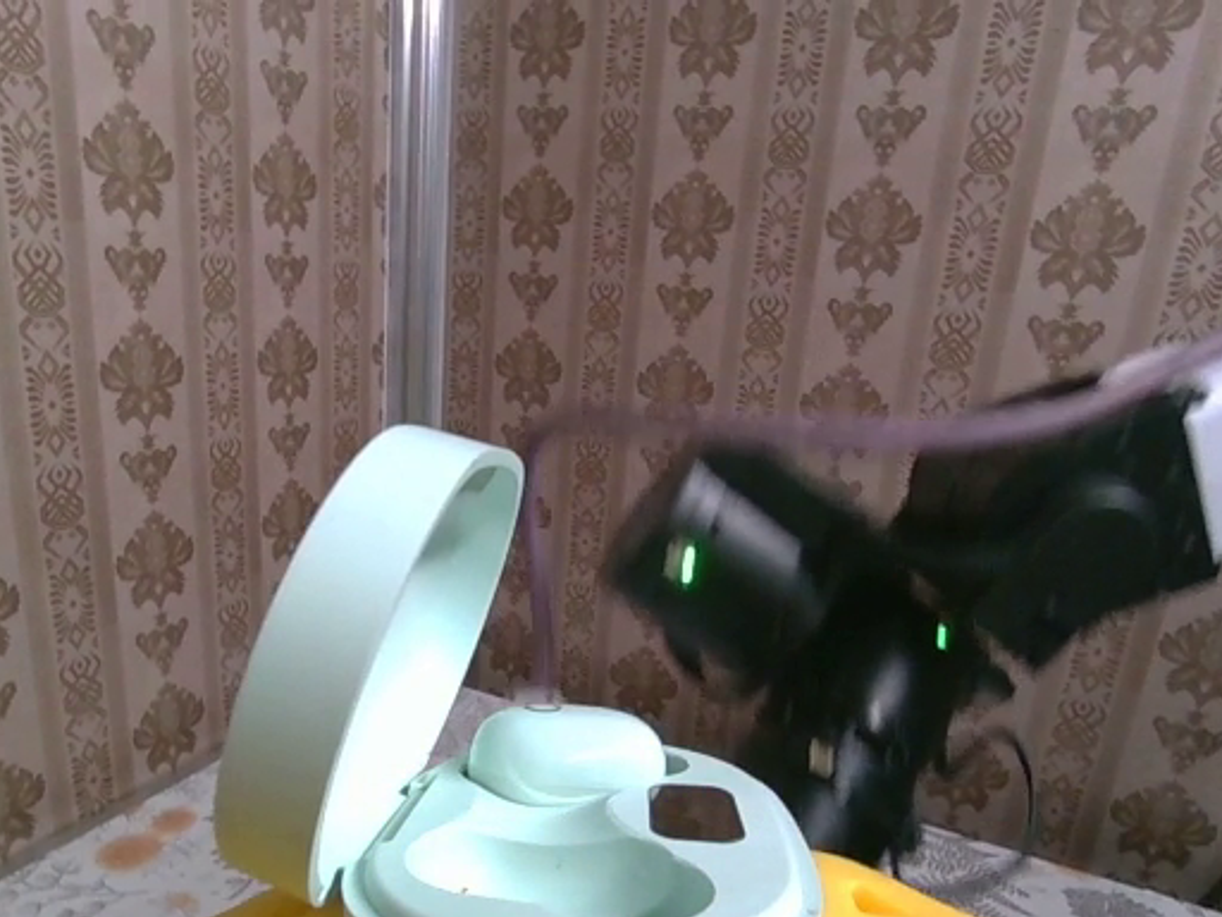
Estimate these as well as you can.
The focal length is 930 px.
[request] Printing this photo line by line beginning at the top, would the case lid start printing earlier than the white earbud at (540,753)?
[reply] yes
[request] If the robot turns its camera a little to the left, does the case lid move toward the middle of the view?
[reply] yes
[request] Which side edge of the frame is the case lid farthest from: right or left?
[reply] right
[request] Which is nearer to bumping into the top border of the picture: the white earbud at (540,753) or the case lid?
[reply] the case lid
